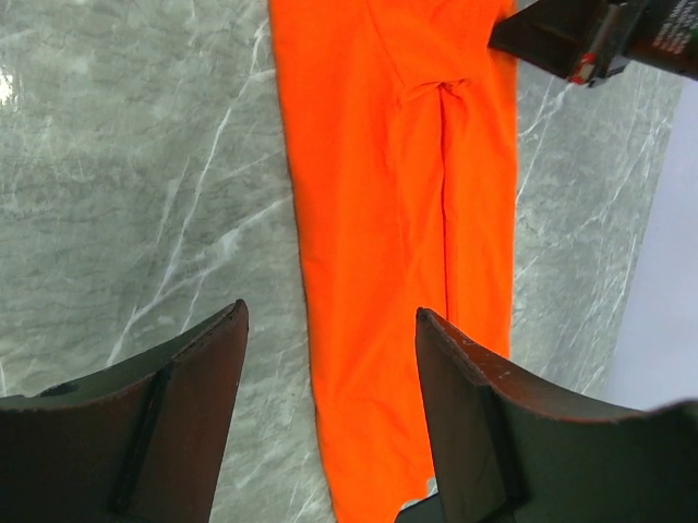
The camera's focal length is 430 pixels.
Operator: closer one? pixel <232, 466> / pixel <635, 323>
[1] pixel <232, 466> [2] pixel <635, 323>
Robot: [1]
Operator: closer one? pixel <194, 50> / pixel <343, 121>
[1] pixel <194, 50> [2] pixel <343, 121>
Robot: [1]
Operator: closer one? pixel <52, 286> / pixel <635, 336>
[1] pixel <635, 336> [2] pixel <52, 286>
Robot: [2]
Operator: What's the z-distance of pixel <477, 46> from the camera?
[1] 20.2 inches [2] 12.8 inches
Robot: [2]
